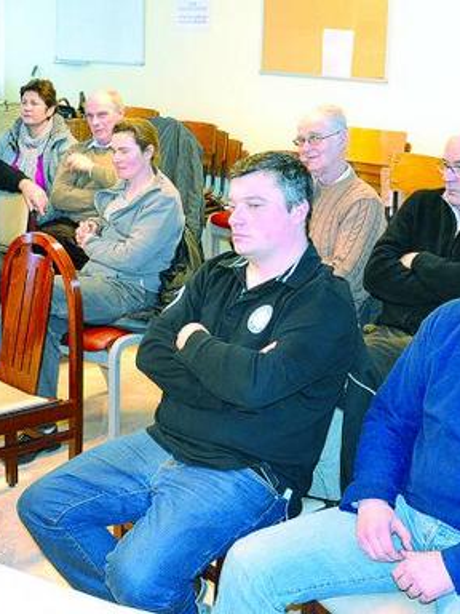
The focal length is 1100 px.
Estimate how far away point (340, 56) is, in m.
5.42
